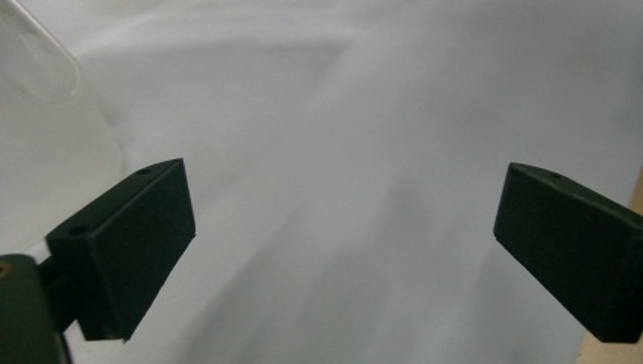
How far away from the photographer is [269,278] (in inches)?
5.10

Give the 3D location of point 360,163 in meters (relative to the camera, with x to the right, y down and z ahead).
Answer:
(0.019, -0.009, 0.162)

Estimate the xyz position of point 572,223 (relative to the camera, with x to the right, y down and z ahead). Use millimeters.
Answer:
(56, 9, 73)

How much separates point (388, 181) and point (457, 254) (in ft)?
0.144

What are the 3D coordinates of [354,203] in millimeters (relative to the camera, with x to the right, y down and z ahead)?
(15, 10, 150)

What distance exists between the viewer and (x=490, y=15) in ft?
0.774

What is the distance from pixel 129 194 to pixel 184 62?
15.3 centimetres

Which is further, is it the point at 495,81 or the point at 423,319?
the point at 495,81

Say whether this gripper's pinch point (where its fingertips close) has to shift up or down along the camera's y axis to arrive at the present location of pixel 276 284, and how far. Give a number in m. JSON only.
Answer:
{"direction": "down", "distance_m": 0.038}

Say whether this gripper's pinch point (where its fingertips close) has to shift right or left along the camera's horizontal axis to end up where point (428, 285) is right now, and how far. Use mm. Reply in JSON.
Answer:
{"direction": "right", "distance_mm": 33}

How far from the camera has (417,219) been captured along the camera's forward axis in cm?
14.7

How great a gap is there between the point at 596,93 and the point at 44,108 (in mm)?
313

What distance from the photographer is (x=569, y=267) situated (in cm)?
7.5

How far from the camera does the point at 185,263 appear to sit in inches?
5.13

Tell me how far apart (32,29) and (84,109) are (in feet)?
0.290

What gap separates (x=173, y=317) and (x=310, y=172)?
0.270 feet

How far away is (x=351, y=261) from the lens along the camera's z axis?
0.442 feet

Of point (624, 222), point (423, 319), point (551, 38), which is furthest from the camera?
point (551, 38)

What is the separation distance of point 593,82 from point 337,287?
0.207 metres

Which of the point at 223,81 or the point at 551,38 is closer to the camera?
the point at 223,81

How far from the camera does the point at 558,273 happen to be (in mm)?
77

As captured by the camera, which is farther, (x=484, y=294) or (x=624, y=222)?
(x=484, y=294)

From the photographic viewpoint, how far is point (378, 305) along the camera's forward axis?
0.126m

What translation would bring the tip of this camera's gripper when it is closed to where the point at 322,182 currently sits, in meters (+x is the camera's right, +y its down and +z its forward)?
(-0.010, -0.002, 0.043)

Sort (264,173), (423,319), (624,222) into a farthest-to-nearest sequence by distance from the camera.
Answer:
(264,173)
(423,319)
(624,222)

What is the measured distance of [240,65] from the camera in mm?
196

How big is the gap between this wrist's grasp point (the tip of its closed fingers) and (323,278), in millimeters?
42
